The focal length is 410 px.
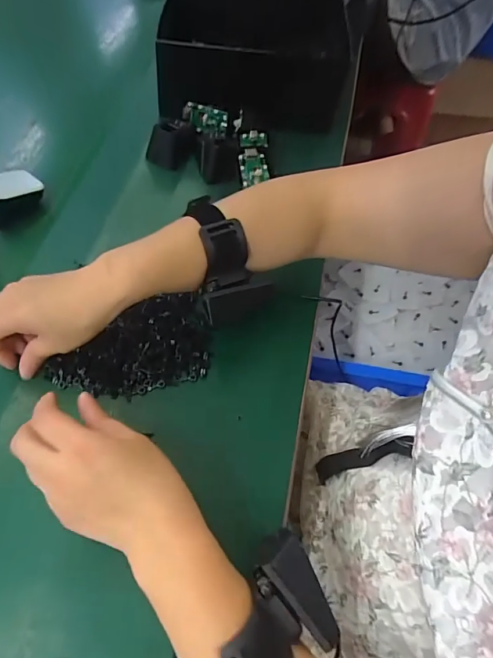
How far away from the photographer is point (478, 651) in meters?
0.196

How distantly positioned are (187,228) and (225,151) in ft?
0.638

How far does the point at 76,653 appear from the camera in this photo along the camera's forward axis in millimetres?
241

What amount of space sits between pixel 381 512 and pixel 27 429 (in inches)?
11.16

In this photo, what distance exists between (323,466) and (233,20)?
0.585 metres

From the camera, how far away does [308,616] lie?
0.787 feet

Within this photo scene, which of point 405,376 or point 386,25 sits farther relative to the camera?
point 386,25

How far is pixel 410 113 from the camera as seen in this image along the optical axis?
48.84 inches

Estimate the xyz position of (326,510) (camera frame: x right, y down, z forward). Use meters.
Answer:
(0.079, 0.185, 0.406)

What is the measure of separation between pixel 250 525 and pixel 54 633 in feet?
0.552

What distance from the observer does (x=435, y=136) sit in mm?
1495

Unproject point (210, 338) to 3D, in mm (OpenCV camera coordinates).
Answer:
(-36, 10, 383)

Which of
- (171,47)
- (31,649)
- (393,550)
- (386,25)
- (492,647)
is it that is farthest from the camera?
(386,25)

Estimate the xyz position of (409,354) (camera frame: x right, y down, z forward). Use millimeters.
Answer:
(264, 48, 705)

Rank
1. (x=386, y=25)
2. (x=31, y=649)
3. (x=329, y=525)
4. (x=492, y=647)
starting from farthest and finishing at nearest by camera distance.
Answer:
(x=386, y=25), (x=329, y=525), (x=31, y=649), (x=492, y=647)

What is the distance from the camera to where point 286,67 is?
24.66 inches

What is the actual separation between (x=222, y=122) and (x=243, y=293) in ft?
0.912

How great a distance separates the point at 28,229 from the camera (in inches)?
18.26

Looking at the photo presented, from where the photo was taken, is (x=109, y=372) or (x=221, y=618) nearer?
(x=221, y=618)

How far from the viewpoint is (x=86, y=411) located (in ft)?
0.892

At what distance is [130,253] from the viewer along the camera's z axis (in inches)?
12.40

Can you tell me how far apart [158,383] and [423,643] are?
0.931ft

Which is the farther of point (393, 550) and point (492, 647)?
point (393, 550)
